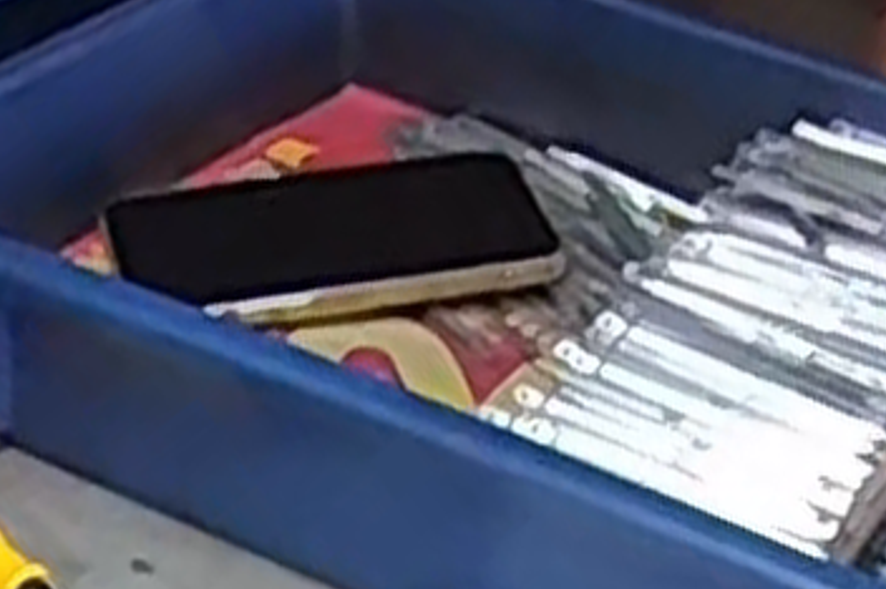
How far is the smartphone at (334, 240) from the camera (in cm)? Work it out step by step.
Opposite edges: (118, 272), (546, 214)
True size parallel to the image plane ~ 14.5 cm
Size in pixels = sqrt((546 - 118)**2 + (272 - 214)**2) = 432 px
Focal length ~ 2010 px
Distance = focal length * true size / size in pixels = 2010 * 14.5 / 432 = 67.5 cm
